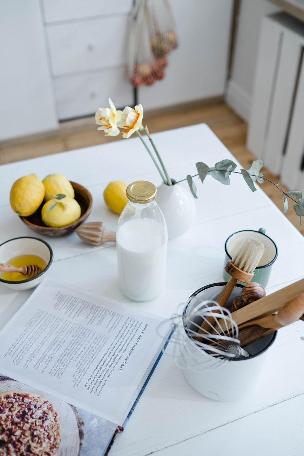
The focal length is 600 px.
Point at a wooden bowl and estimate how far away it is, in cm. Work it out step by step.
Position in the image: (65, 229)
Endpoints: (33, 230), (92, 199)
Span in pixels = √((92 - 33)² + (230 - 199)²) = 67 px
Real span ≈ 12.2 cm
Distance = focal length × real span / span in pixels = 600 × 12.2 / 67 = 109.3 cm
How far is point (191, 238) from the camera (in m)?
1.101
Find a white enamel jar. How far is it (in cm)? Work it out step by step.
Position in the image: (233, 370)
Endpoints: (210, 285), (235, 399)
Span in pixels = √((235 - 210)² + (399 - 285)²) = 117 px
Real span ≈ 16.1 cm
Distance = focal length × real span / span in pixels = 600 × 16.1 / 117 = 82.6 cm
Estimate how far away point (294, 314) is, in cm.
73.6
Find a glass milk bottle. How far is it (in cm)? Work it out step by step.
Position in the image: (142, 244)
Endpoints: (142, 180), (142, 301)
Span in pixels = 301 - 180 = 121 px
Real span ≈ 18.4 cm
Distance = focal length × real span / span in pixels = 600 × 18.4 / 121 = 91.2 cm
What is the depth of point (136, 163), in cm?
128.8
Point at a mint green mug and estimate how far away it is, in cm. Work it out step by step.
Position in the image: (264, 260)
Endpoints: (231, 234), (270, 271)
Span in pixels = √((270 - 231)² + (271 - 234)²) = 54 px
Real span ≈ 8.8 cm
Distance = focal length × real span / span in pixels = 600 × 8.8 / 54 = 97.8 cm
